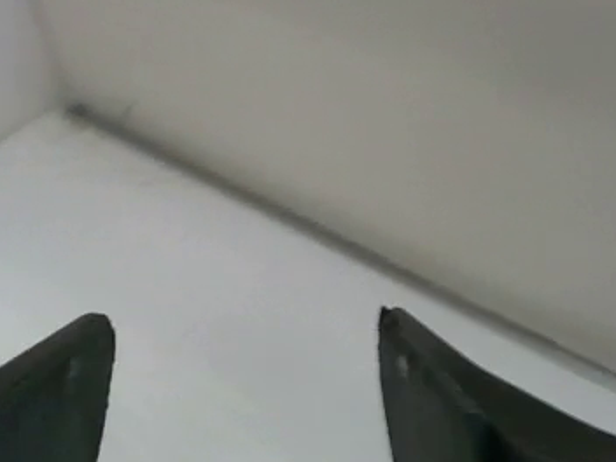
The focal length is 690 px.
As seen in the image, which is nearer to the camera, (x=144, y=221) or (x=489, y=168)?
(x=489, y=168)

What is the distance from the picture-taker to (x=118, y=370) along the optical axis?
58.3 centimetres

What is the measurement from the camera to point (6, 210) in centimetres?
72.2

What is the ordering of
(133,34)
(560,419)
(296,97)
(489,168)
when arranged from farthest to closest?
1. (133,34)
2. (296,97)
3. (489,168)
4. (560,419)

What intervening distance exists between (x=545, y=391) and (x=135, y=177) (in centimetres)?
46.8

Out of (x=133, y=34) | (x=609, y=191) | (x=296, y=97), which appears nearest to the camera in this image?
(x=609, y=191)

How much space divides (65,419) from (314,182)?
57.5 cm

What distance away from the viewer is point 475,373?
106 millimetres

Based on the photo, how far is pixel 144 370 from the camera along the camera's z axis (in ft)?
1.912

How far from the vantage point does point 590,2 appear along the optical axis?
43.4cm

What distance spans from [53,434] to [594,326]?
0.554m

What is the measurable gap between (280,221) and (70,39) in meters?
0.325

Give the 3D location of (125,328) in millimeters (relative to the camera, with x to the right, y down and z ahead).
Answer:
(-165, 87, 613)

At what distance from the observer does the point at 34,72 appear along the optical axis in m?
0.811

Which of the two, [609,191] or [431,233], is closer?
[609,191]

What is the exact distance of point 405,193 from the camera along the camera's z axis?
62.0cm

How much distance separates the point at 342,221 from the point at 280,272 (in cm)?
8.1

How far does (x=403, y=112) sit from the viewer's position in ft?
1.863

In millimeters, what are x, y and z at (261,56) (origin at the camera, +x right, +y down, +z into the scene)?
(-42, -156, 619)

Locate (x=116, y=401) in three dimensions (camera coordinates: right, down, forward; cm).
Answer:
(-15.8, 14.0, 56.0)

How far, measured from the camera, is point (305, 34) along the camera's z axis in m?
0.576

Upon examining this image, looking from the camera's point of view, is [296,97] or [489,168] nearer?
[489,168]

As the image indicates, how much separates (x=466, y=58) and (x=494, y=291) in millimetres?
222
